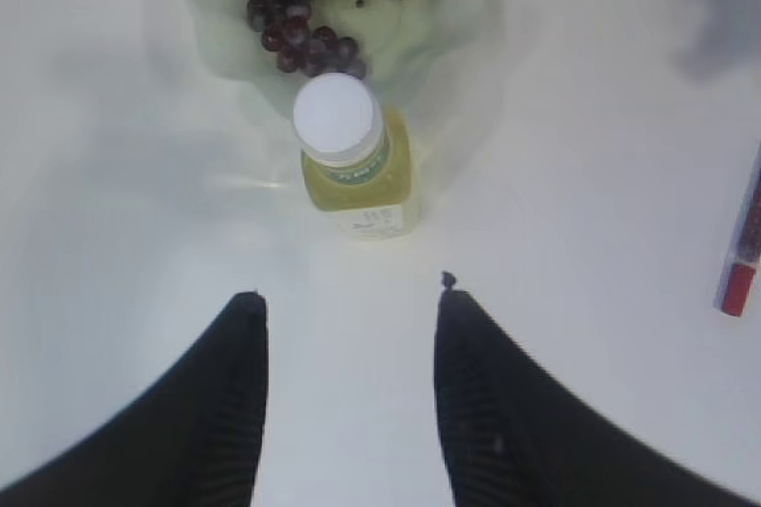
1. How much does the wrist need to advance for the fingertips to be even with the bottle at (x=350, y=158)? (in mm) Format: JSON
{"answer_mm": 176}
